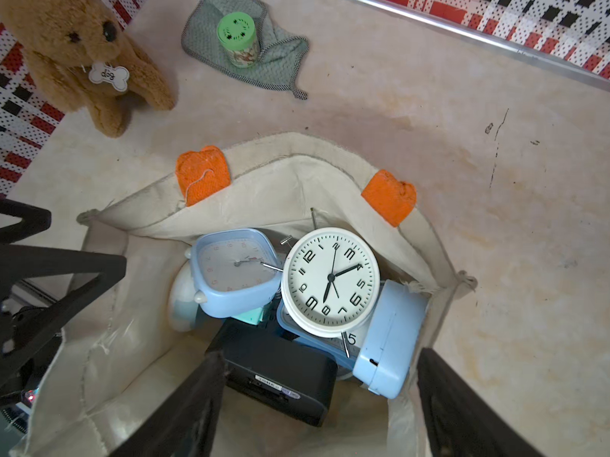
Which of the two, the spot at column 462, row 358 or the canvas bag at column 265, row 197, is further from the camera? spot at column 462, row 358
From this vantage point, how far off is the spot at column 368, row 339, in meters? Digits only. 0.207
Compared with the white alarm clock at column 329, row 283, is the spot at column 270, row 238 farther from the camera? Yep.
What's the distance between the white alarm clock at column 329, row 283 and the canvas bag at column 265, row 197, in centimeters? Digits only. 10.6
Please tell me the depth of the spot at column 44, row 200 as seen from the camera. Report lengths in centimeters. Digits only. 47.4
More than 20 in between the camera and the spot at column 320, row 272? Nope.
